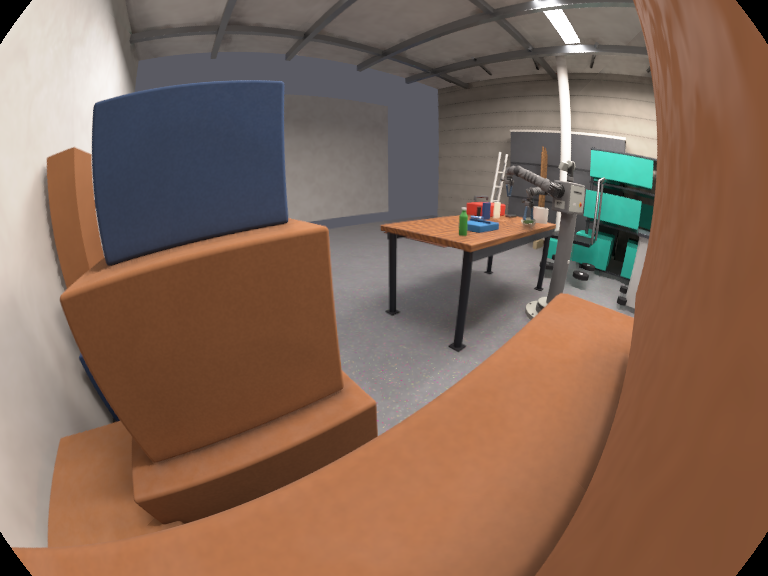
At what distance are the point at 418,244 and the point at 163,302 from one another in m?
4.829

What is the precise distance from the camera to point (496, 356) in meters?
0.158

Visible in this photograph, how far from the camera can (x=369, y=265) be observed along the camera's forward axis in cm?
388.8

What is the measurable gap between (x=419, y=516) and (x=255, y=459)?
0.650m

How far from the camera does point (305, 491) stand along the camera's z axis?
0.261 feet

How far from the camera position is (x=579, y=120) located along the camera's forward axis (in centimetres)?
383.0

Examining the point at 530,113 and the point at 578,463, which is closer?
the point at 578,463

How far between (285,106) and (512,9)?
6477 mm

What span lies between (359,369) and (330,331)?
1199 mm

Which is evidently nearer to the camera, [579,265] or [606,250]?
[606,250]

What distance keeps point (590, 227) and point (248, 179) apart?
5672mm

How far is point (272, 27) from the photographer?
2626mm

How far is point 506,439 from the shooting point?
9.9 cm

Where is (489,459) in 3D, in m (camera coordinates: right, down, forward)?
(0.043, 0.070, 0.091)

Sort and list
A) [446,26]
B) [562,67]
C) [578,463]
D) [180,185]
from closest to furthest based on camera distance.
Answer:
[578,463]
[180,185]
[446,26]
[562,67]

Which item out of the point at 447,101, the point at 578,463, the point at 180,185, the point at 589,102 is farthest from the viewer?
the point at 447,101

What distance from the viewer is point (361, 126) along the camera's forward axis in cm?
804.8

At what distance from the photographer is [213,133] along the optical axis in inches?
18.07

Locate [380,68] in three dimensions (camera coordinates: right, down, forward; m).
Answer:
(-0.080, -5.005, 4.853)

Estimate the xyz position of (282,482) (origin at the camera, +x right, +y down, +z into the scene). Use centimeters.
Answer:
(-28.2, 54.0, 59.1)

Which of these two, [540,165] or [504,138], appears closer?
[540,165]

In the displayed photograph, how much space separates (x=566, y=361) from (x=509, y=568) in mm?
130

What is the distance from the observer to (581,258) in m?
3.649
